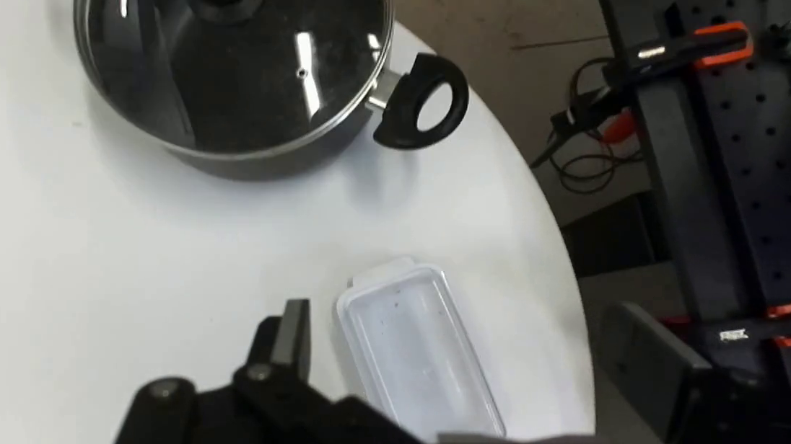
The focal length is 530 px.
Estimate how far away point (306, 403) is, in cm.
10.5
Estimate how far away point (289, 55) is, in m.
0.414
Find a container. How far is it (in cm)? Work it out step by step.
Location: (421, 354)
Endpoints: (348, 389), (470, 339)
Size in pixels = √((470 − 348)² + (389 − 339)²) = 132 px
Physical size ≈ 11.9 cm
Depth = focal length × physical size / size in pixels = 530 × 11.9 / 132 = 47.8 cm
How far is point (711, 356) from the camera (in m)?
0.377
